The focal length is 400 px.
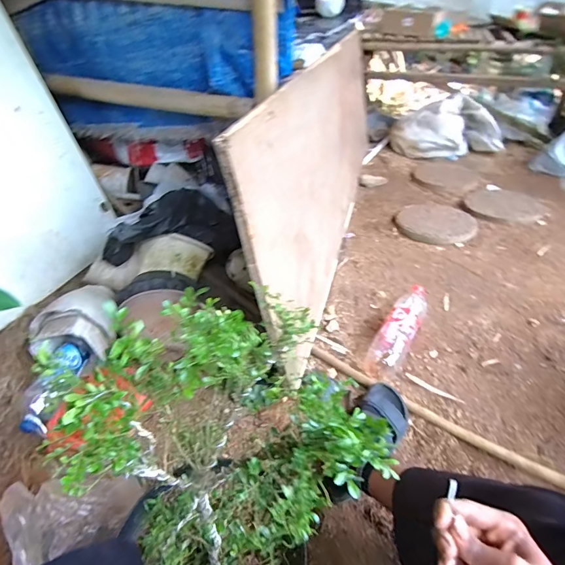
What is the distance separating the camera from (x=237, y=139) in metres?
0.620

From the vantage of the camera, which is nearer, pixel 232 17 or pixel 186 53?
pixel 232 17

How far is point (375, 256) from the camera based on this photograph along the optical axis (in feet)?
4.706

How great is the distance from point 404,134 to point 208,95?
1452mm

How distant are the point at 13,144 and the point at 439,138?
1958 mm

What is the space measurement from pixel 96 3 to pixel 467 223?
4.834 feet

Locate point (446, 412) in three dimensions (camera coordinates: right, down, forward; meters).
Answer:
(0.380, 0.301, 0.915)

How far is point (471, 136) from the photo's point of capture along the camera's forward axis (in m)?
2.252

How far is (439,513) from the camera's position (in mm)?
348

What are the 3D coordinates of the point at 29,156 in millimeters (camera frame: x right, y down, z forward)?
(-780, -387, 1220)

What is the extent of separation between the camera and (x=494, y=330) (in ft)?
3.600

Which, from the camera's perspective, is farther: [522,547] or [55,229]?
[55,229]

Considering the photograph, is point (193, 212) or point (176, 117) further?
point (176, 117)

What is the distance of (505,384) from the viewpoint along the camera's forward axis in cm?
97.2

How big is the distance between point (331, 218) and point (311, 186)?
0.254 meters

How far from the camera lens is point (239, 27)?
103.0cm

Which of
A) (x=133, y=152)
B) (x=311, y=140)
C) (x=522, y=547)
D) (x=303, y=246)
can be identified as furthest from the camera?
(x=133, y=152)

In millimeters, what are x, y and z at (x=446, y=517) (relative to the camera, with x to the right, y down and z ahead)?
(143, 205, 346)

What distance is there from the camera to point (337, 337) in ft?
3.737

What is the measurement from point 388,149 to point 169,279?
1.773m

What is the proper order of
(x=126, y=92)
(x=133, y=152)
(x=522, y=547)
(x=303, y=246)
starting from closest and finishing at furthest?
(x=522, y=547), (x=303, y=246), (x=126, y=92), (x=133, y=152)

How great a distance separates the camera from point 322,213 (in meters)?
1.225

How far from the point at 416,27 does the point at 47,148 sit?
1994mm
